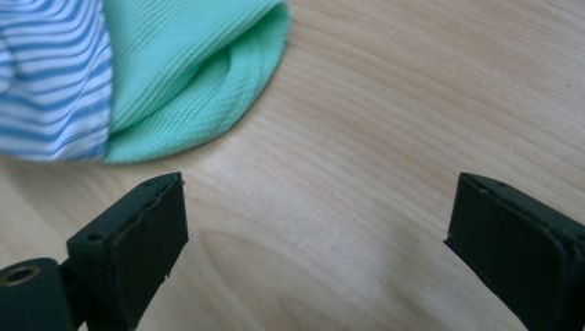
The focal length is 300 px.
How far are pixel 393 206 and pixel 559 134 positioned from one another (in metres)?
0.086

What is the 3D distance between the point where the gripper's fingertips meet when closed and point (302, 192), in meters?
0.013

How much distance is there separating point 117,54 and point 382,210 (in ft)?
0.451

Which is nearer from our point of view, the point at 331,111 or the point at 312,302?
the point at 312,302

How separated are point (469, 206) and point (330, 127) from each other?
69 mm

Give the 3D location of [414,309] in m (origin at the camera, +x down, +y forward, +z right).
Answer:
(0.051, 0.106, 0.044)

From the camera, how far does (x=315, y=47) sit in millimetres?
156

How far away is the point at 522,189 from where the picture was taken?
0.124 meters

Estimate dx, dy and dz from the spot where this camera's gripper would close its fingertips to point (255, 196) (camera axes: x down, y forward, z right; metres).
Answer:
(0.006, 0.011, -0.024)

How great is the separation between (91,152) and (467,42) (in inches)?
7.41

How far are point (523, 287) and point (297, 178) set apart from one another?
3.19 inches

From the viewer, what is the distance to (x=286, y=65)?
15.2 centimetres

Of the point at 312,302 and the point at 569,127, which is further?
the point at 569,127

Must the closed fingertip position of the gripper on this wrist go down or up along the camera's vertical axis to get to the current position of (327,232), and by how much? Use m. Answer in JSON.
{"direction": "down", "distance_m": 0.020}

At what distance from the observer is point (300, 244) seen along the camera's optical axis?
0.378 ft

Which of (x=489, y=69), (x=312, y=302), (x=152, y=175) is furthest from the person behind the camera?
(x=489, y=69)

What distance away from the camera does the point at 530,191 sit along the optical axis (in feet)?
0.406

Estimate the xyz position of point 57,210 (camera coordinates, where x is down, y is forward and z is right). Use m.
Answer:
(0.018, 0.121, -0.095)

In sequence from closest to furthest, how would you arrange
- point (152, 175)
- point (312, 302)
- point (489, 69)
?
point (312, 302), point (152, 175), point (489, 69)

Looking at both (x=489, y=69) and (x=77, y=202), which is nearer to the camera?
(x=77, y=202)

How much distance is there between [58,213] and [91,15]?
0.294ft

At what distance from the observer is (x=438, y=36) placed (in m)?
0.159

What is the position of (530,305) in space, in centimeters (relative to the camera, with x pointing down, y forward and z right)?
(3.0, 6.4, 5.1)

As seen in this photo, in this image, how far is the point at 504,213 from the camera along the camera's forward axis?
2.73 inches

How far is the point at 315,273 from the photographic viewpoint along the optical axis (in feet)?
0.364

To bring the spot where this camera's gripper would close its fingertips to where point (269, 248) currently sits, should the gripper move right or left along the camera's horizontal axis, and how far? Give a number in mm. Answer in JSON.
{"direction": "left", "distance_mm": 17}

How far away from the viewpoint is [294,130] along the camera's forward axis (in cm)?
13.6
